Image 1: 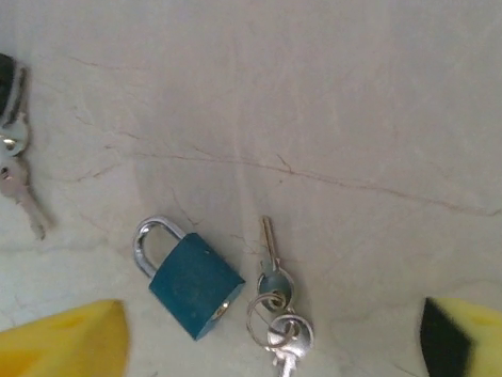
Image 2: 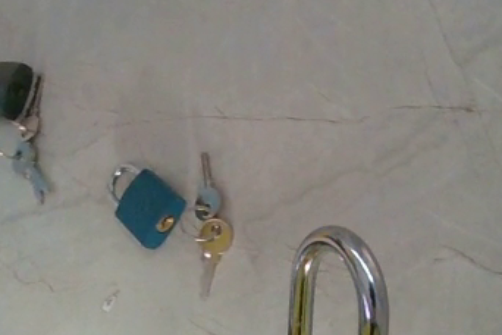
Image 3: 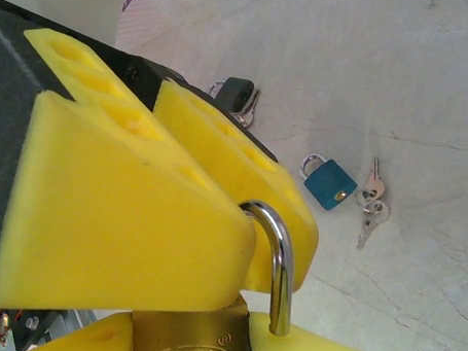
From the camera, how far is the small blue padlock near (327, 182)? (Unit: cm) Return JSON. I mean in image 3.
{"value_cm": 25.3}

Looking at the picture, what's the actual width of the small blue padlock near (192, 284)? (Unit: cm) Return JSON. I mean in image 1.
{"value_cm": 2.4}

